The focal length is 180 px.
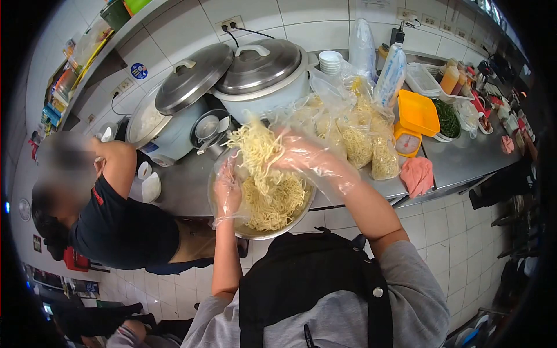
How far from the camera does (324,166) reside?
0.26 m

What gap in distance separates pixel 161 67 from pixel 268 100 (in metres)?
0.72

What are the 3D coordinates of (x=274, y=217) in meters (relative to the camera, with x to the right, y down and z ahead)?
(-0.013, 0.139, 0.521)

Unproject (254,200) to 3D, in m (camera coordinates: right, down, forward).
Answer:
(-0.075, 0.090, 0.545)

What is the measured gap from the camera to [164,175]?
2.770 ft

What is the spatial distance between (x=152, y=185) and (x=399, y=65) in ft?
3.76

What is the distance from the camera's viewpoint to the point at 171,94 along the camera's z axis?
21.30 inches

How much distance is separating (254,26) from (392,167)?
86.4cm

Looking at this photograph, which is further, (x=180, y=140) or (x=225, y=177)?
(x=180, y=140)

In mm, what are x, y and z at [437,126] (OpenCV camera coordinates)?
(506, -143, 384)

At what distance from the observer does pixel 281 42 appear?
537mm

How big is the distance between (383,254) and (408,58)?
1.11 m

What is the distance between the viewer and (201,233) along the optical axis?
78.4 centimetres

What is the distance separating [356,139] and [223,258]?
52.0 centimetres

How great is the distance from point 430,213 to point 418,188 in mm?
1208

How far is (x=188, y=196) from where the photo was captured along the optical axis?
0.94 m

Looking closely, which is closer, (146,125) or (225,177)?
(225,177)

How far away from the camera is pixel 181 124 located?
2.098ft

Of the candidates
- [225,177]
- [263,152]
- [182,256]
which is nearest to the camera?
[263,152]

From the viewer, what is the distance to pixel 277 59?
515 millimetres

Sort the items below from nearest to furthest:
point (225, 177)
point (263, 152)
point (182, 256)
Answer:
1. point (263, 152)
2. point (225, 177)
3. point (182, 256)

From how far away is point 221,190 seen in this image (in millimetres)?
395
